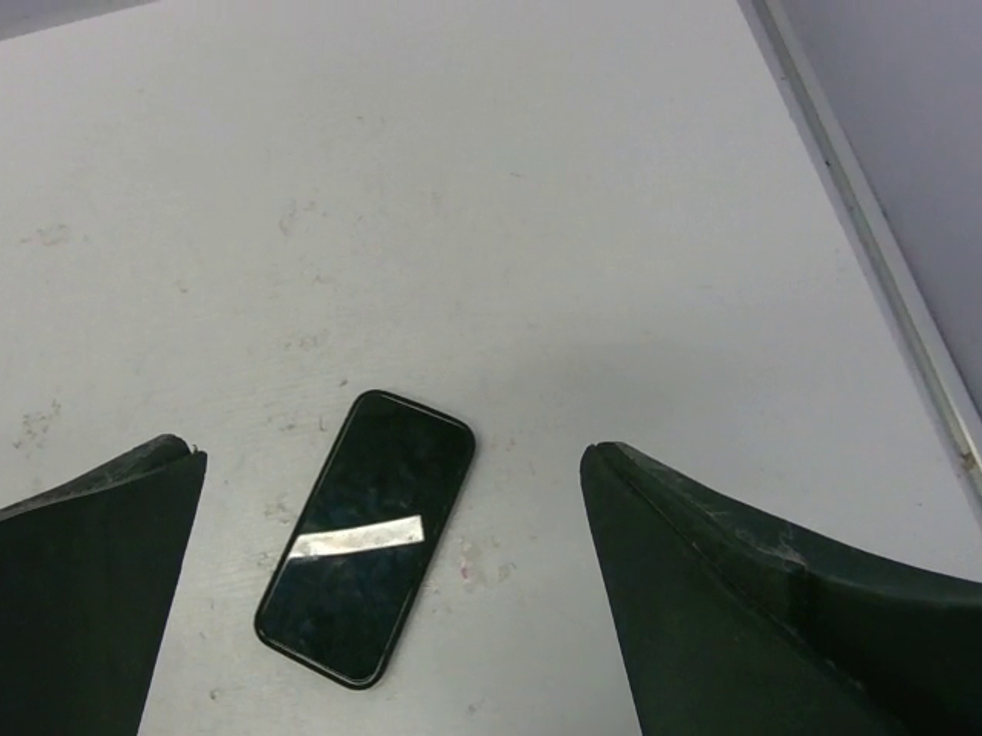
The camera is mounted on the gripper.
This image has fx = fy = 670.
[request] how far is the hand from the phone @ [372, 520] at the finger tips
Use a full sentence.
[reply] From the end effector fingertips to the phone @ [372, 520] it is 8.9 inches.
